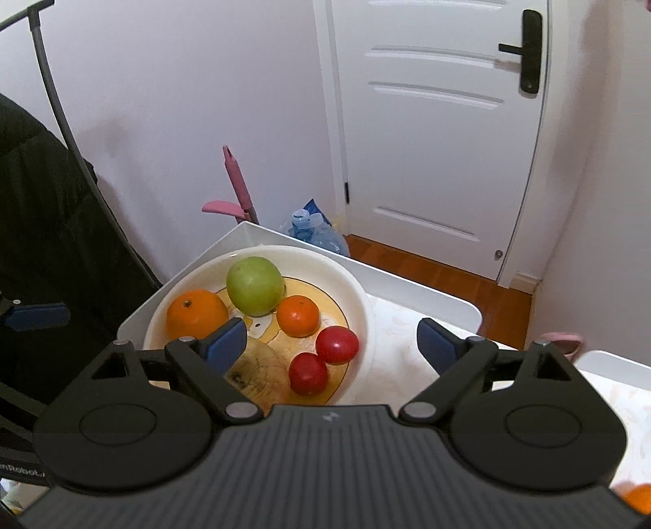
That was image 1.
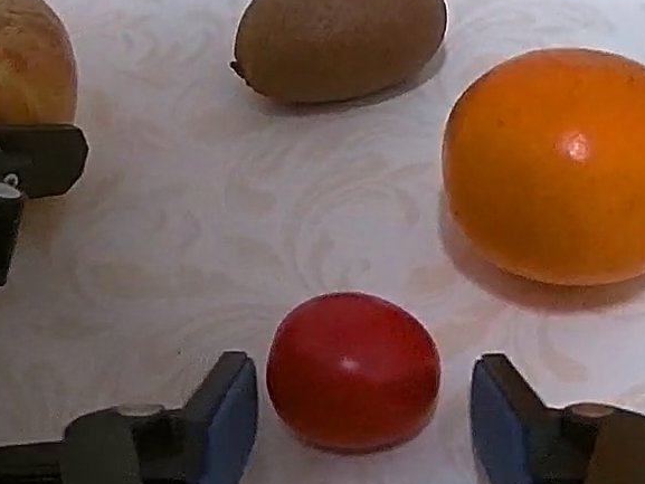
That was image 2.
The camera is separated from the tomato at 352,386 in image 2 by 5.9 in.
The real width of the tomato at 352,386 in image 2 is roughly 1.3 in.
